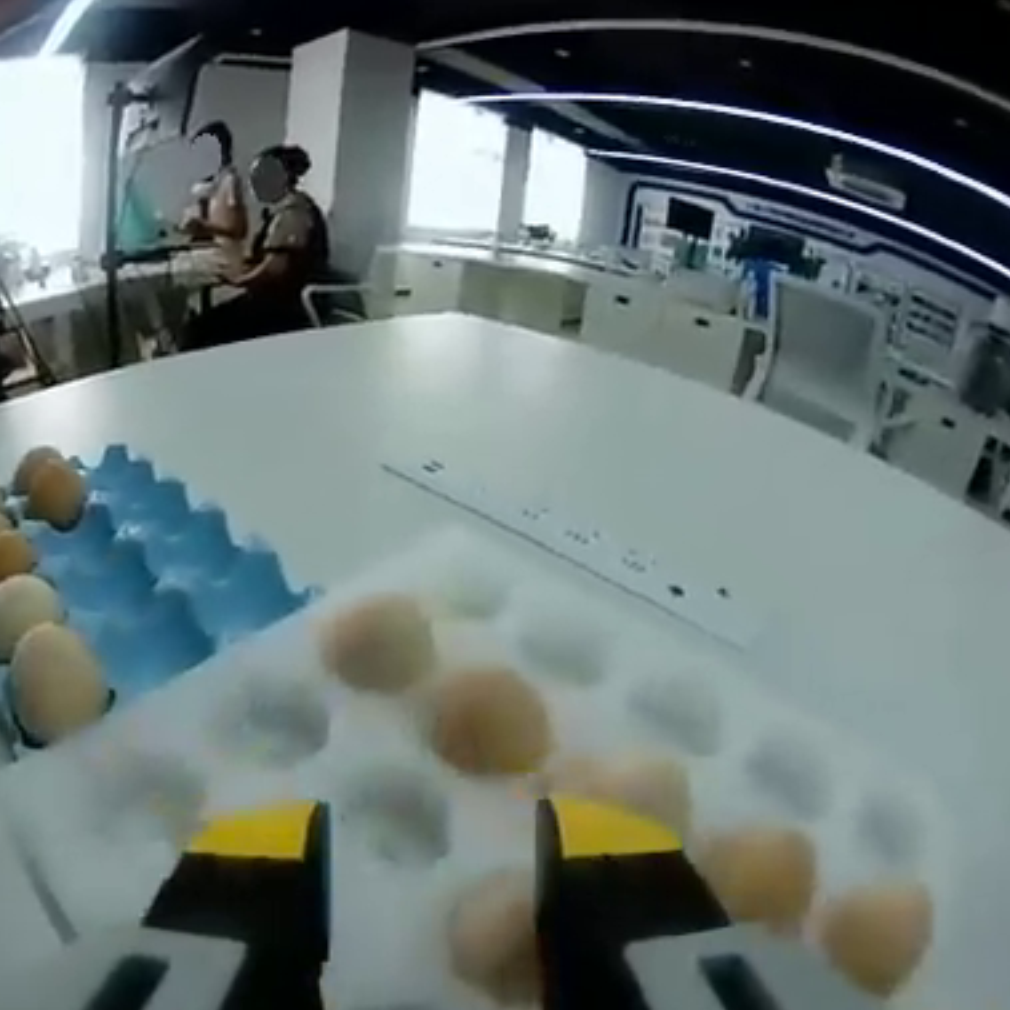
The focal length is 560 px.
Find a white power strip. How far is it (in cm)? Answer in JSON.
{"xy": [635, 574], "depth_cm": 32.1}
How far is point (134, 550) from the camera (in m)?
0.239
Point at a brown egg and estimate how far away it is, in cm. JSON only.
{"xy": [377, 643], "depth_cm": 19.2}
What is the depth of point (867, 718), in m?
0.220
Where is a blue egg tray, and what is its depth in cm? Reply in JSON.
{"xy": [155, 582], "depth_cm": 23.2}
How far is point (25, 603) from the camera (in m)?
0.178
